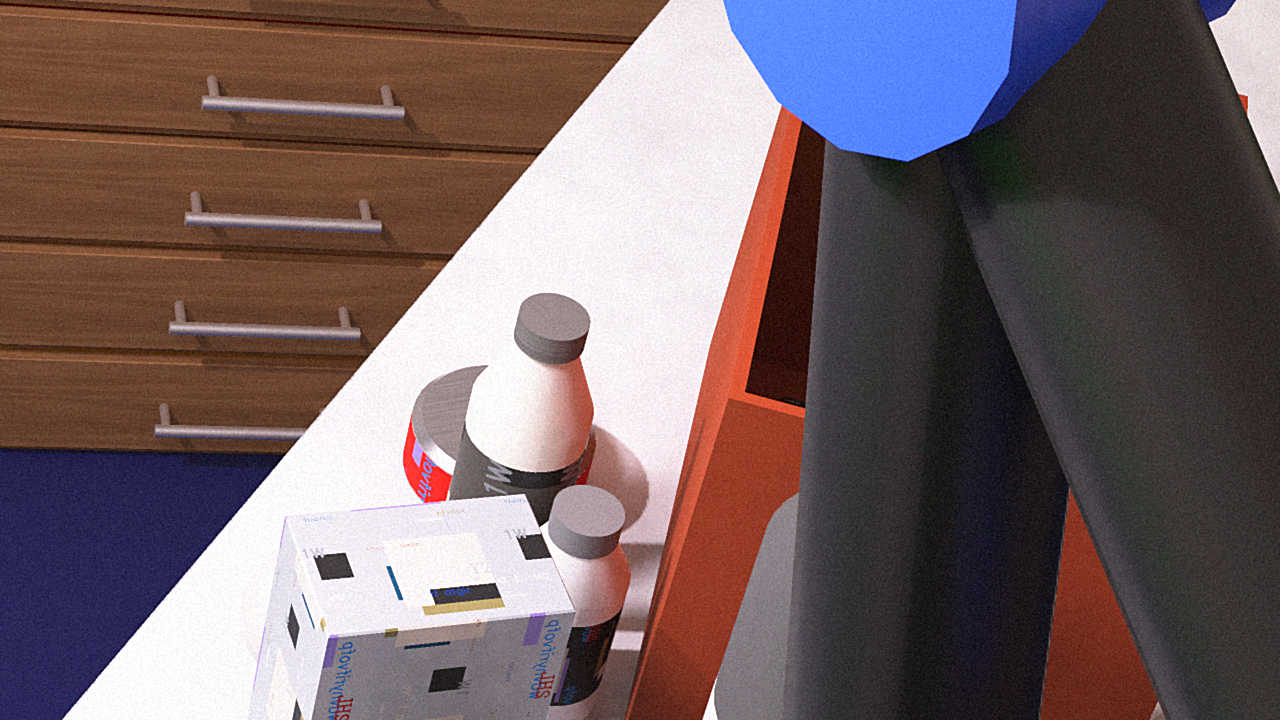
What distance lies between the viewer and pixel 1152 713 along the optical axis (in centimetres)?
119.0

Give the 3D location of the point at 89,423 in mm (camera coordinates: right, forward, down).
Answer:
(-467, 2562, 54)

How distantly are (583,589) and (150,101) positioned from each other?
1.21 metres

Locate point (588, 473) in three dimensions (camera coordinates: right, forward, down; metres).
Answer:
(-0.023, 1.374, 0.052)

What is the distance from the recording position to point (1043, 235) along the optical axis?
2.027 feet

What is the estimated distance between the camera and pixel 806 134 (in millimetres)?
1402

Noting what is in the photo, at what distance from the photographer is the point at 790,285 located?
145.8 cm

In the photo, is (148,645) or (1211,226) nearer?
(1211,226)

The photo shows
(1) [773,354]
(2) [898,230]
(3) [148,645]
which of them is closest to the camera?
(2) [898,230]

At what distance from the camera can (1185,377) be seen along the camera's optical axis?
24.00 inches

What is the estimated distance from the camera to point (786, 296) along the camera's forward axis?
57.59 inches

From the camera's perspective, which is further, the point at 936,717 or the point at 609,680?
the point at 609,680

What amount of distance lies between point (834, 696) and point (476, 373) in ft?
2.24

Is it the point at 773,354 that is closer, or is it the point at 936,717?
the point at 936,717

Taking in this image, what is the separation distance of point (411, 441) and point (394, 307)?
3.887 feet

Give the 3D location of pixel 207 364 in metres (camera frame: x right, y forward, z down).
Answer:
(-0.364, 2.543, 0.004)

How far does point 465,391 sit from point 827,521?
0.69 metres

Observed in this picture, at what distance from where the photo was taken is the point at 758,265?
46.81 inches

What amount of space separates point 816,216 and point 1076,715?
1.068ft

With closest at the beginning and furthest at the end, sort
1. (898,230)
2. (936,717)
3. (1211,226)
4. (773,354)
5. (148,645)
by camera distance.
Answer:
1. (1211,226)
2. (898,230)
3. (936,717)
4. (148,645)
5. (773,354)

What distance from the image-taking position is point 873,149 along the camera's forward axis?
2.068 ft

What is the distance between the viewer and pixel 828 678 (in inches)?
28.42

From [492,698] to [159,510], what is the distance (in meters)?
1.47
